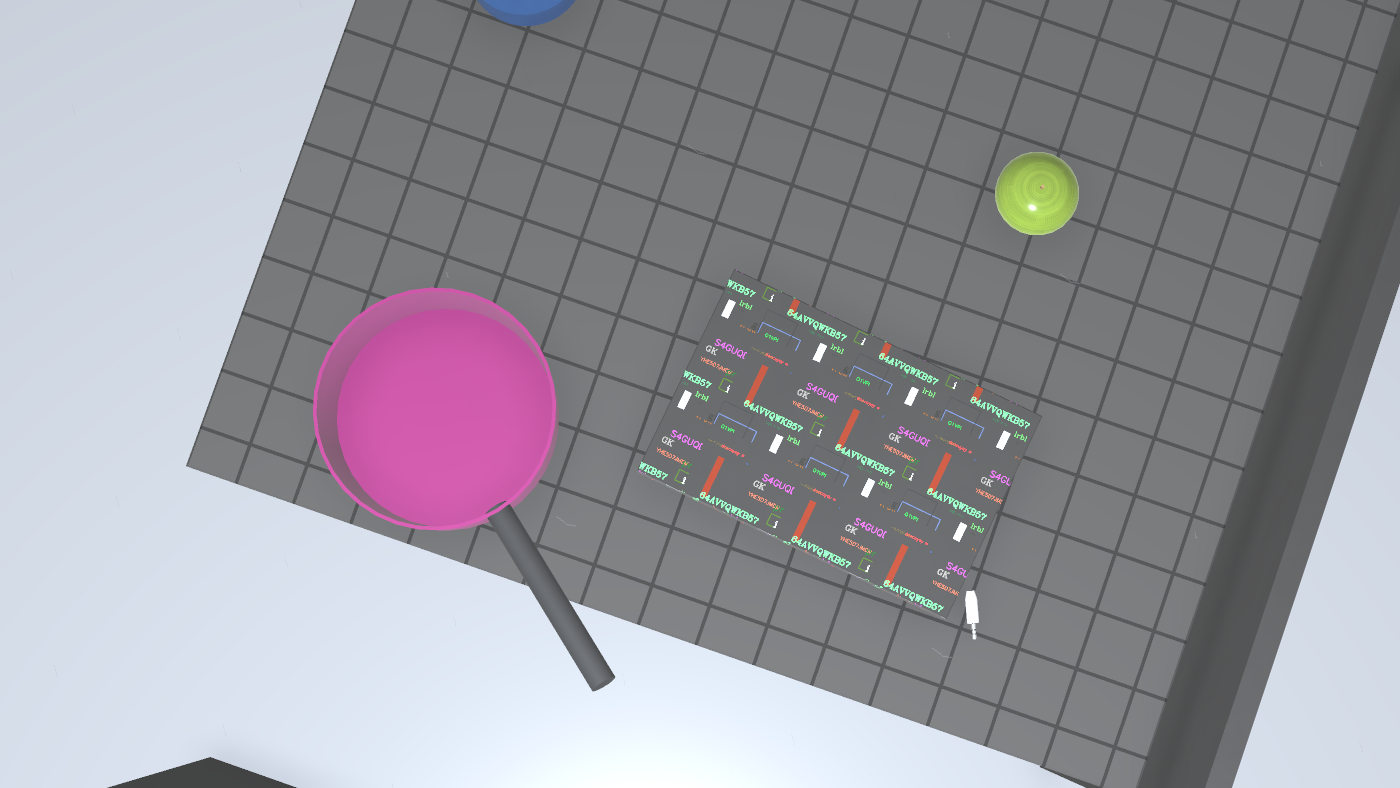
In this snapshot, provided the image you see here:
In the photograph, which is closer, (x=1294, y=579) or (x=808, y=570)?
(x=1294, y=579)

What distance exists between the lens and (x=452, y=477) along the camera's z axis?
8.172 feet

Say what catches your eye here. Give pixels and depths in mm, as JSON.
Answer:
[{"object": "plug", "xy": [972, 611], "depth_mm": 2476}, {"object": "box", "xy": [839, 444], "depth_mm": 2445}]

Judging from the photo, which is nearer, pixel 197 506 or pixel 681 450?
pixel 681 450

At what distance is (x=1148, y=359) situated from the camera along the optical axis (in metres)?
2.503

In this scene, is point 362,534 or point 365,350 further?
point 362,534

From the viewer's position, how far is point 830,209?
2.513 metres

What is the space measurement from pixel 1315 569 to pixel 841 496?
3.444ft

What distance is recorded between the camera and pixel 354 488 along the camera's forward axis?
2.432 m

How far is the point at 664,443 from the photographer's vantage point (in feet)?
8.022

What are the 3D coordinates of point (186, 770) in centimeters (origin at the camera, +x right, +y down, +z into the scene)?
(-54.4, 39.9, 307.7)

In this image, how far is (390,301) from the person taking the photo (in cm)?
239.7

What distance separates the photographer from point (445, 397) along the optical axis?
2496mm

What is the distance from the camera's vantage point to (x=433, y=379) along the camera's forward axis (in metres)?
2.497

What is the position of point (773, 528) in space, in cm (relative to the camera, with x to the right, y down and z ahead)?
(6.2, 11.3, 244.0)

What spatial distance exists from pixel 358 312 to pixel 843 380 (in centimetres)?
42.4

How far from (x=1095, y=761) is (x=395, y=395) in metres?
0.676

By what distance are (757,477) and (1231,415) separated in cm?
41.7
